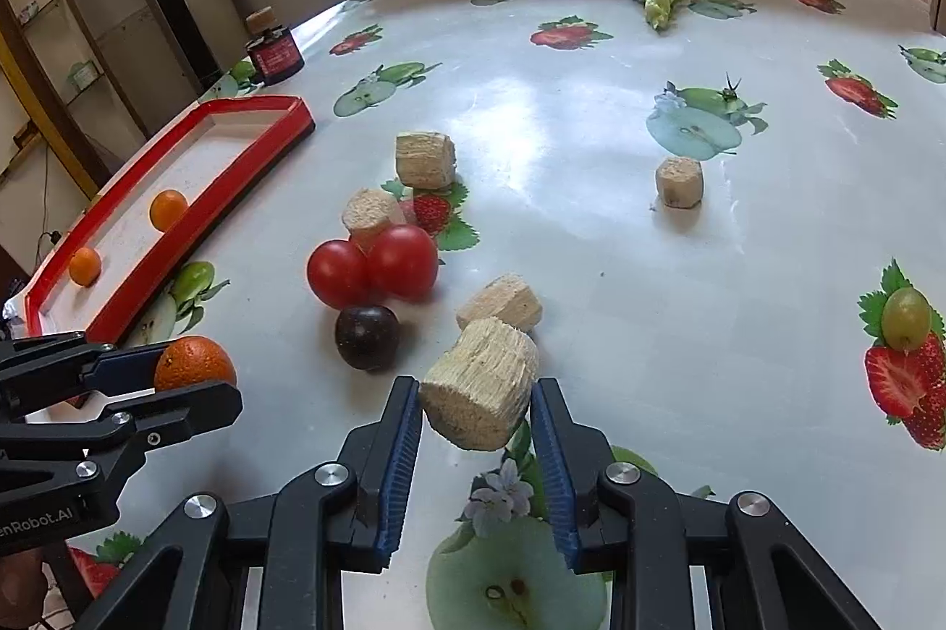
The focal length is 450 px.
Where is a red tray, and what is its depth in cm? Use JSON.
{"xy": [185, 170], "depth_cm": 37.2}
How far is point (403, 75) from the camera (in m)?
0.37
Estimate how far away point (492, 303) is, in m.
0.17
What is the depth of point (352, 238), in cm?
20.9
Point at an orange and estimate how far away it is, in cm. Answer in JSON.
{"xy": [193, 359], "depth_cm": 14.4}
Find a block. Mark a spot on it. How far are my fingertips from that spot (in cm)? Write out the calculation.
Where the fingertips would meet: at (476, 398), depth ≈ 12.9 cm
Block: at (475, 392), depth ≈ 11.2 cm
Forward = object depth − fingertip depth = 11.2 − 12.9 = -1.7 cm
Right of the fingertips ≈ 0.0 cm
Down from the fingertips ≈ -0.6 cm
Total distance = √(forward² + right² + down²) = √((-1.7)² + 0.0² + (-0.6)²) = 1.8 cm
